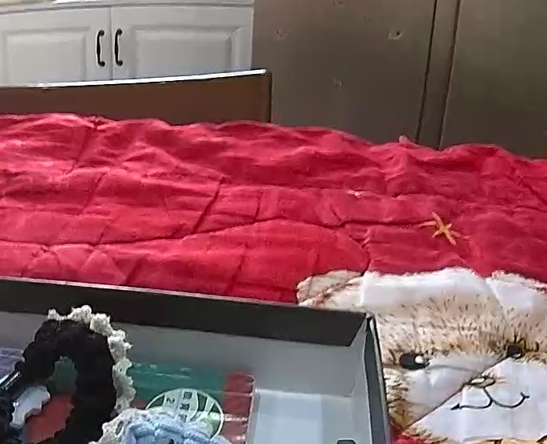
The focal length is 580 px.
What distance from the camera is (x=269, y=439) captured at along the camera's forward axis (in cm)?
19.7

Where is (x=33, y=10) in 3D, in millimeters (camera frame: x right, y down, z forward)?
(-727, -677, 1630)

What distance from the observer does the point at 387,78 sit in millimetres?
1274

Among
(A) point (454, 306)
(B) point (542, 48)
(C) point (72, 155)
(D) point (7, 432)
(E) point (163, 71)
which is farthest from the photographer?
(E) point (163, 71)

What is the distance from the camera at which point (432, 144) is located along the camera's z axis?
51.83 inches

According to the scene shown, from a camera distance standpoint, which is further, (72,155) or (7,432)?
(72,155)

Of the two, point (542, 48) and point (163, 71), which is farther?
point (163, 71)

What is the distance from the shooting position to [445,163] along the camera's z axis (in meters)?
0.470

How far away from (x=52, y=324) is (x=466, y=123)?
1.233 metres

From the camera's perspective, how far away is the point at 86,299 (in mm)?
218

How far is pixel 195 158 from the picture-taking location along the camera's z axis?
45.2 cm

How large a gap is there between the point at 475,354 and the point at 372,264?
86mm

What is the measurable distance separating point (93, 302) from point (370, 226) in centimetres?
19.8

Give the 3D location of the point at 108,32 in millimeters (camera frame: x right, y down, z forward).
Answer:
(-482, -578, 1647)

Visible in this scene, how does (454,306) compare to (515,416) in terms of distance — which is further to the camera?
(454,306)

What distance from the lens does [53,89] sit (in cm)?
69.2

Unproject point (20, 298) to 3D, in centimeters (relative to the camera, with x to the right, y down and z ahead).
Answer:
(-10.3, 2.9, 22.2)

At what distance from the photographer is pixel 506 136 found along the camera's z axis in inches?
50.62

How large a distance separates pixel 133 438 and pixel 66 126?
0.373 meters

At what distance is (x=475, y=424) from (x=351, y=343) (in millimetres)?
62

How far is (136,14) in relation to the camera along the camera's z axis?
1620 millimetres

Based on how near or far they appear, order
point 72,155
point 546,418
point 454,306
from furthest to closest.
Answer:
point 72,155 → point 454,306 → point 546,418
